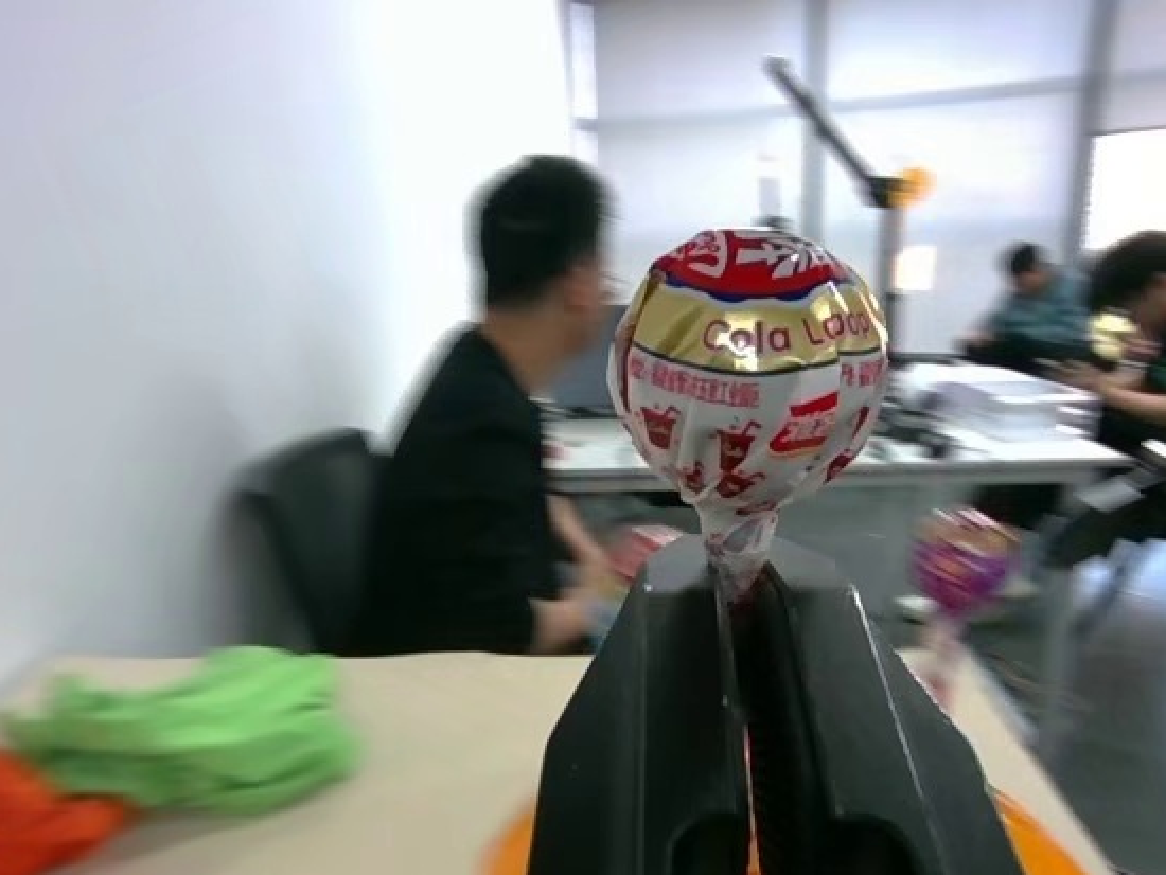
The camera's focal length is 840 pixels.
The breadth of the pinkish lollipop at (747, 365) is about 3 cm.
